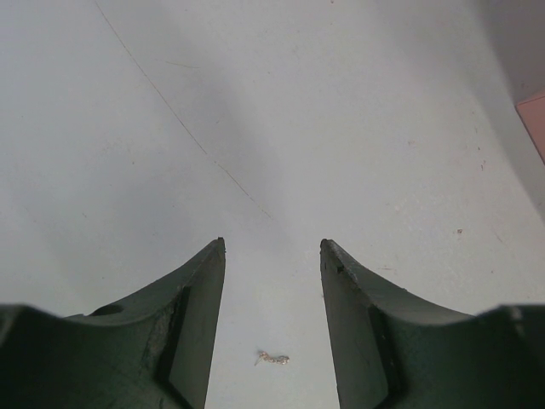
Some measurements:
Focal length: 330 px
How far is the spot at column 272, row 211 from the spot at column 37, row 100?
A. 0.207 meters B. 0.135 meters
A. 0.207 meters
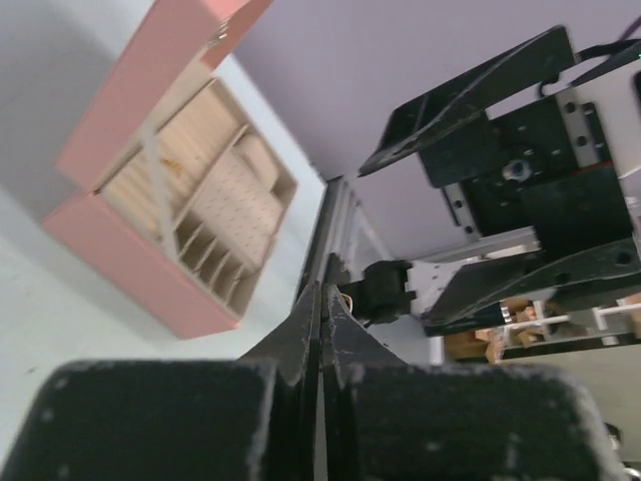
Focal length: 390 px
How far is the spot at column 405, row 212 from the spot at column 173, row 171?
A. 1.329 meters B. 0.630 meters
B. 0.630 meters
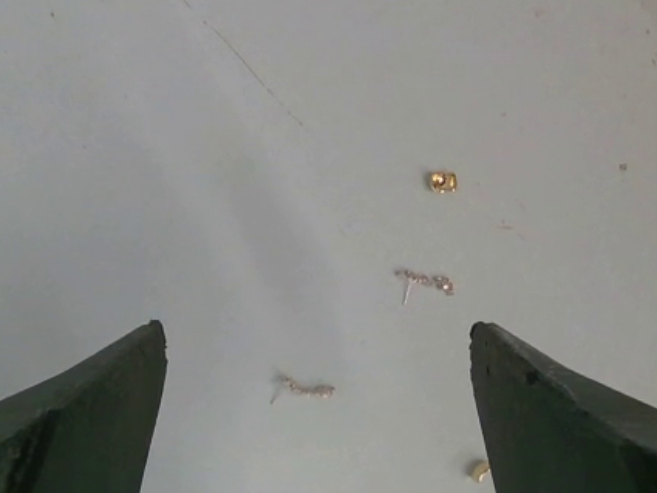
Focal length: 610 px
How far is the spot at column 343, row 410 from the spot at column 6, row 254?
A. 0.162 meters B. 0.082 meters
A. 0.162 meters
